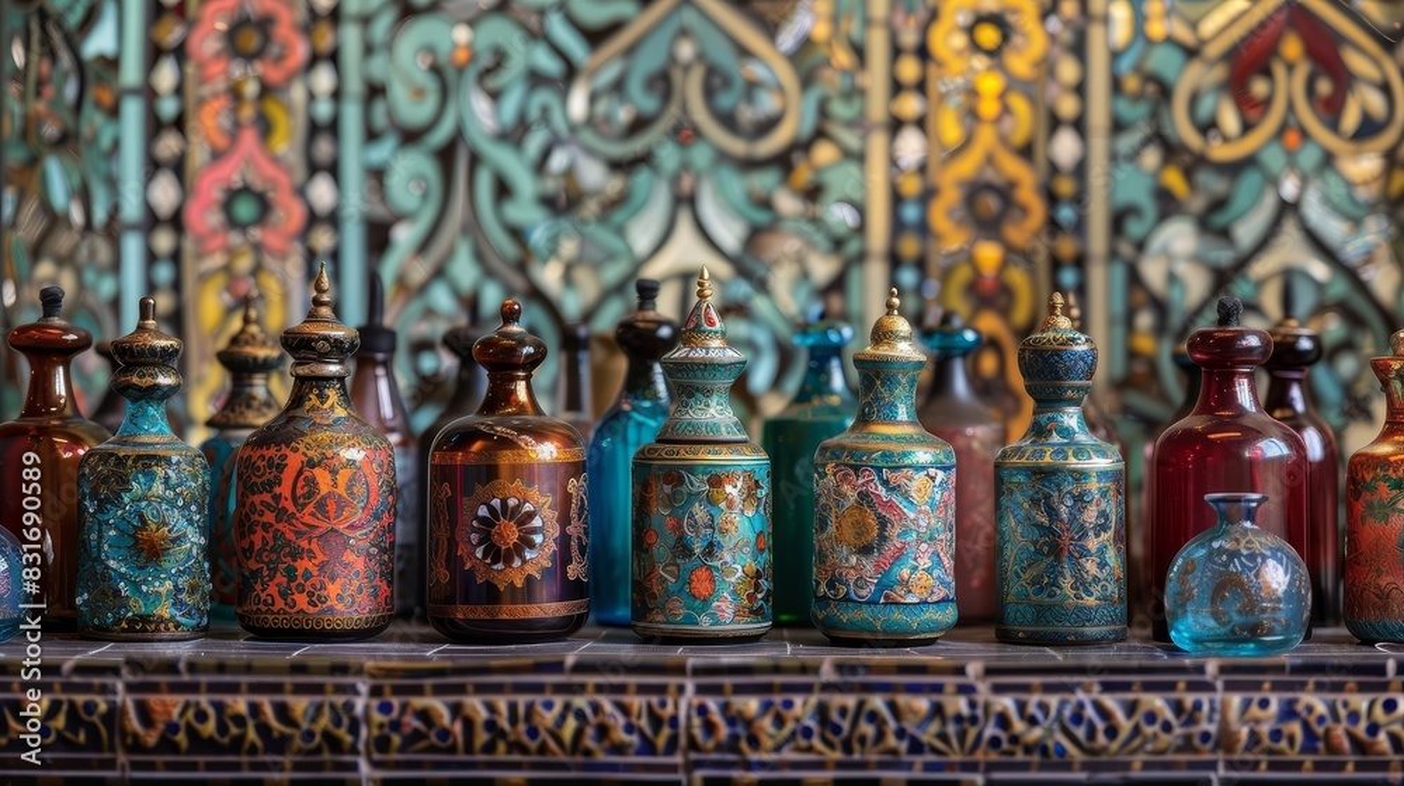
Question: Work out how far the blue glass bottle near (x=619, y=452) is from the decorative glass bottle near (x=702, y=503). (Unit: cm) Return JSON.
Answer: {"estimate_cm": 11.7}

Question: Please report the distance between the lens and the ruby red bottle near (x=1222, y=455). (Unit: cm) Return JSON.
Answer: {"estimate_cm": 114.1}

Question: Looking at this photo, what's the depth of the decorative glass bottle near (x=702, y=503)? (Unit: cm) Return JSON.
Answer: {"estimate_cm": 112.0}

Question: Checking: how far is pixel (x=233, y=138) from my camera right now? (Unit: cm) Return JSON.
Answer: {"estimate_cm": 136.1}

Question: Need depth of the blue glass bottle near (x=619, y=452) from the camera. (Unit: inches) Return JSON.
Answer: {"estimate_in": 48.3}

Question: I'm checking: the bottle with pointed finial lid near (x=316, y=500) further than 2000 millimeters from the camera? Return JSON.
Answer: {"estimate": false}

